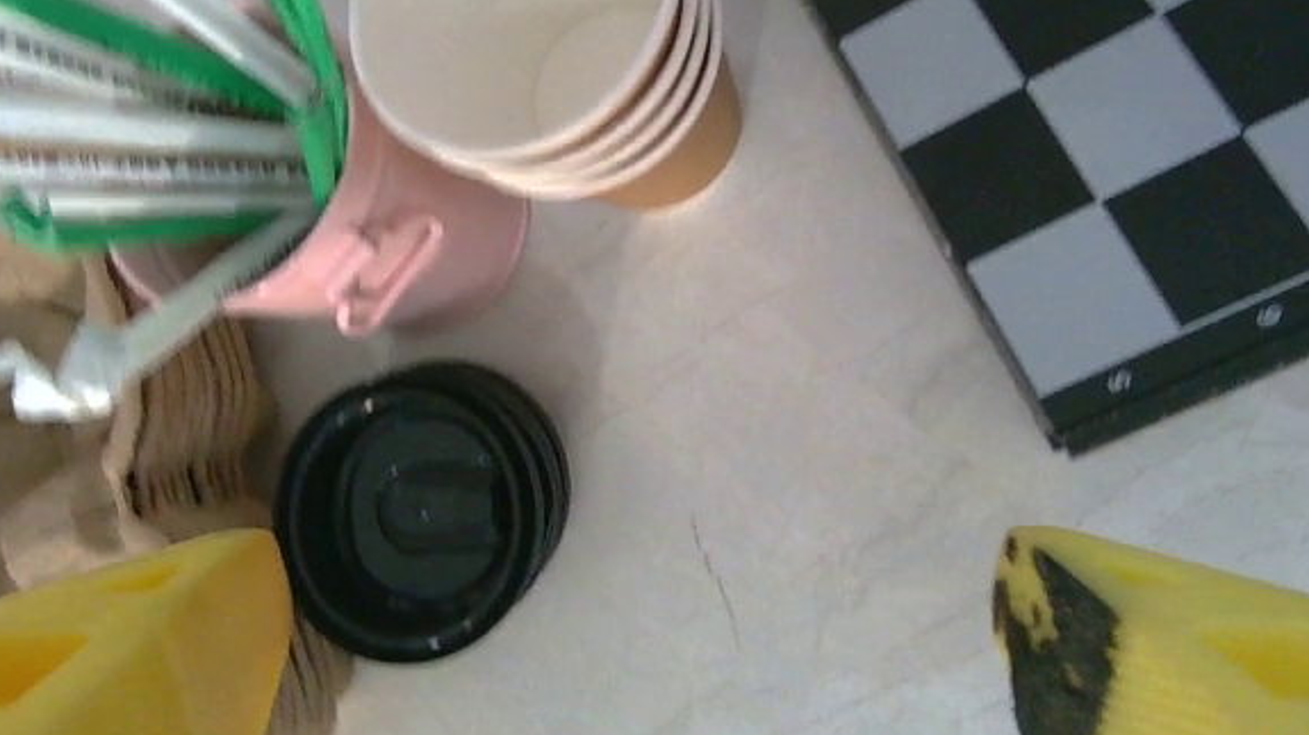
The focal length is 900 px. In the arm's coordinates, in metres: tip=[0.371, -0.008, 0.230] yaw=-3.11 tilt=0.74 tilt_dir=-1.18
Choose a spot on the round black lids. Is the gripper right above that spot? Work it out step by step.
Round black lids: pixel (424, 510)
Going straight down, the gripper lands at: (838, 481)
Offset right in the image: about -0.137 m
Offset up in the image: about -0.010 m
Image right, in the arm's axes = (cos(yaw), sin(yaw)) = (cos(-3.11), sin(-3.11)) = (-1.000, -0.032)
Image up, in the arm's axes = (-sin(yaw), cos(yaw)) = (0.032, -1.000)
Move = offset right * image right + offset up * image up = -0.137 * (-1.000, -0.032) + (-0.010) * (0.032, -1.000) = (0.137, 0.014) m
Target = tip + move = (0.371, -0.008) + (0.137, 0.014) = (0.508, 0.006) m
Distance to move = sqrt(0.137^2 + 0.014^2) = 0.138 m
Lined up (within 0.02 m)? 0.138 >= 0.02, so no
